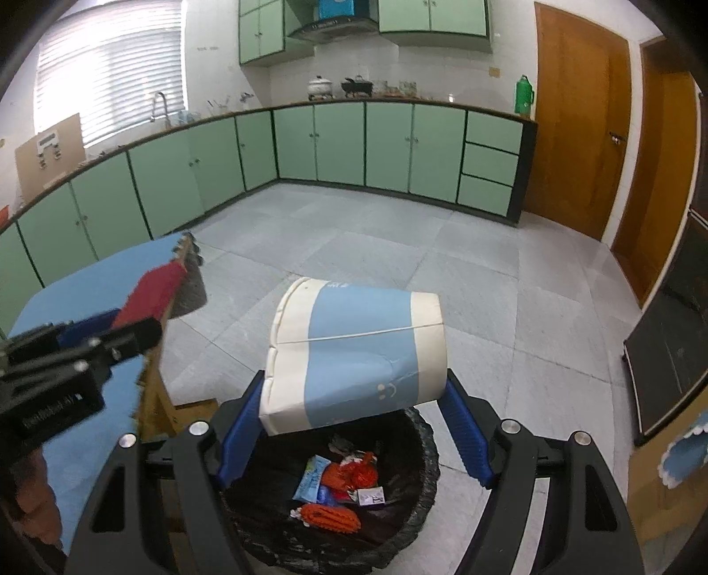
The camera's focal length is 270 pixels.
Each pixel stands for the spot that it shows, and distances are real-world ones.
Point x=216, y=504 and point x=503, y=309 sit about 116.8 centimetres from each other.
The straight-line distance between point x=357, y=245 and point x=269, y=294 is 54.2 centimetres.
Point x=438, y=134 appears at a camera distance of 151.2 centimetres.
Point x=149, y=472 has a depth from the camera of 5.3 centimetres.
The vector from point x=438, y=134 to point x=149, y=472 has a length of 197.1 centimetres.
